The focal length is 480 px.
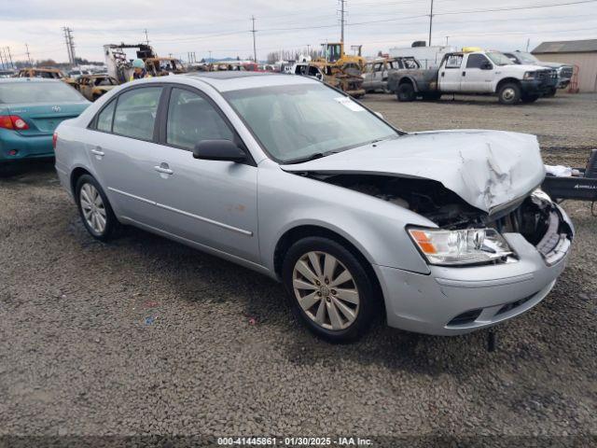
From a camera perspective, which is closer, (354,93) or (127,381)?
(127,381)

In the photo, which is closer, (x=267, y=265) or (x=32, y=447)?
(x=32, y=447)

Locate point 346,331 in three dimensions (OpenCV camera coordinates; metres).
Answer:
(0.29, 0.66, 2.92)

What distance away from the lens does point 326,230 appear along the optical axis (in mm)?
2879

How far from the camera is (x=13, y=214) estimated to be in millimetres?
6039

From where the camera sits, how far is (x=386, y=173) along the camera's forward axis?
271 centimetres

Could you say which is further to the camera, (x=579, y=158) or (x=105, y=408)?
(x=579, y=158)

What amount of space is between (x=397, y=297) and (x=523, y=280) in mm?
674

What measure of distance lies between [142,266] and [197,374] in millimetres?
1805

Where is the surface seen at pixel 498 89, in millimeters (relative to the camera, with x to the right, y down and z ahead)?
(7310, -4925, 17531)

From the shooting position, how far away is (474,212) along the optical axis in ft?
9.57

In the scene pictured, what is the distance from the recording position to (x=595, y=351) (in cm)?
290

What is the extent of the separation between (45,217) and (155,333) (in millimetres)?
3472

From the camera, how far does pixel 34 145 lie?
23.7ft

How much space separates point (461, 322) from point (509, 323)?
0.83 metres

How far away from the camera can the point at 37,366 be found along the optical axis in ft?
9.65

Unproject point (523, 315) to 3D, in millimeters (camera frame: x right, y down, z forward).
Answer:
(1538, 627, 3275)

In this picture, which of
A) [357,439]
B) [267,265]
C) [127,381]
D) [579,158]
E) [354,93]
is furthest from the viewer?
[354,93]

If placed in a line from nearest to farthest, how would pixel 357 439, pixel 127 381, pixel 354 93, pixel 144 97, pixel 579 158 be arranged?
pixel 357 439, pixel 127 381, pixel 144 97, pixel 579 158, pixel 354 93

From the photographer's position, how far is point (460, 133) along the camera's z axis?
370cm

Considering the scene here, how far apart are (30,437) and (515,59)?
20.2 metres

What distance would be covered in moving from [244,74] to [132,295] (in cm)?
207

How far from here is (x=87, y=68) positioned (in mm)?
60656
